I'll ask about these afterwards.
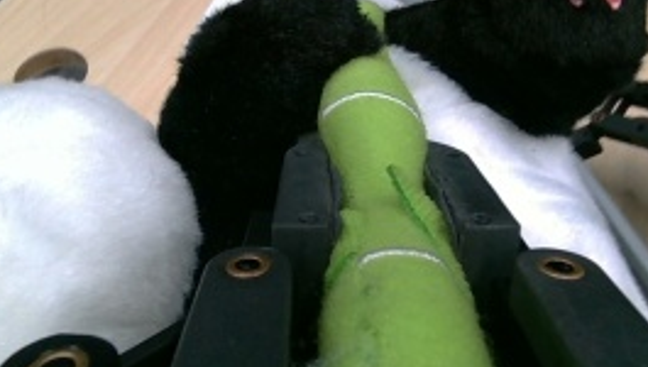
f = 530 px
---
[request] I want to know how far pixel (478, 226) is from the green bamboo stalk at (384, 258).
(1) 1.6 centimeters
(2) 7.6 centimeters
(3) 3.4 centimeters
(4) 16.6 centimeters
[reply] 1
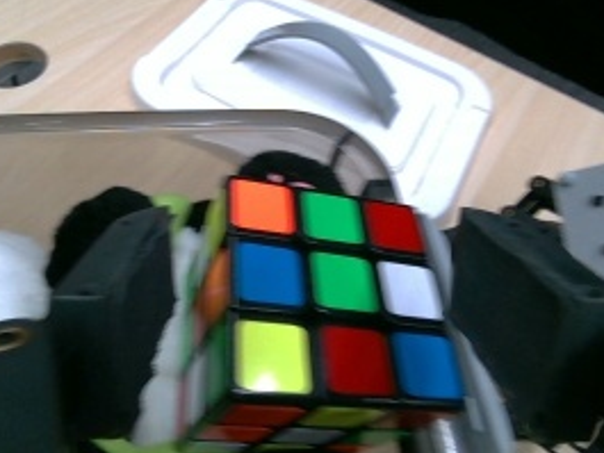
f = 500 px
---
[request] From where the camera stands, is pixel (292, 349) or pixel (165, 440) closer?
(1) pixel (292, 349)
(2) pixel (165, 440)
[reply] 1
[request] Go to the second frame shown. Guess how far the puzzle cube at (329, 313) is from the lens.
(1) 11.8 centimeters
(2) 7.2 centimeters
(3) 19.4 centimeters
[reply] 1
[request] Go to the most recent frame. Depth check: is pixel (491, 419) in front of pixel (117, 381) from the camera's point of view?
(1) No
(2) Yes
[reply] 1
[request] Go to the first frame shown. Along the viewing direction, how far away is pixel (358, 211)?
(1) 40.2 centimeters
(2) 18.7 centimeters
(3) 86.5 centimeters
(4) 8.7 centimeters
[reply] 4
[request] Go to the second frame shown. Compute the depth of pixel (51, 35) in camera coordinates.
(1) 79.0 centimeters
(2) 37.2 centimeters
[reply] 2
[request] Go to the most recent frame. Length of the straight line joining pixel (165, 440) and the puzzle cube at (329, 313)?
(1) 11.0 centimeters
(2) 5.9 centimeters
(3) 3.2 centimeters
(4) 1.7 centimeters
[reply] 2
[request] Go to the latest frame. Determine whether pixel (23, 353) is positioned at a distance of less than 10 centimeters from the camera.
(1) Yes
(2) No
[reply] 1
